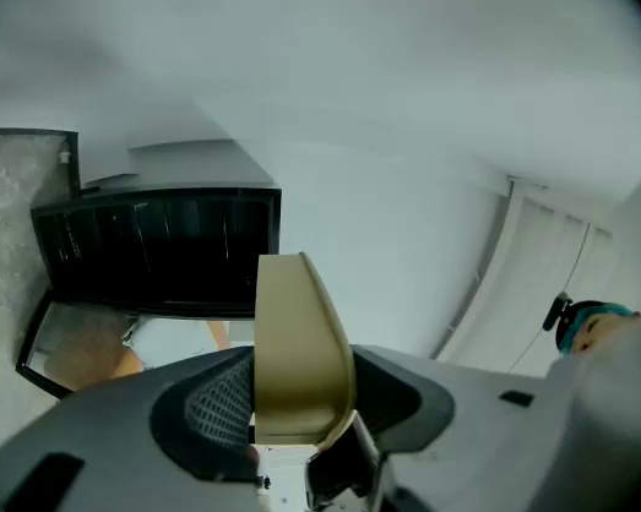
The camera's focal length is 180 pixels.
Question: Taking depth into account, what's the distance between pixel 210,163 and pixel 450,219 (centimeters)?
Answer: 132.1

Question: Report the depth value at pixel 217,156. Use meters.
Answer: 0.619

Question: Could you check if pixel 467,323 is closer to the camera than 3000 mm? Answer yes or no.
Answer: yes

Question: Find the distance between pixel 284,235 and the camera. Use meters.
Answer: 0.855

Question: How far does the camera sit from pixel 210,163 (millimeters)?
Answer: 623

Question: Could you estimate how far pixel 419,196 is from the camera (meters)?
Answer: 0.911

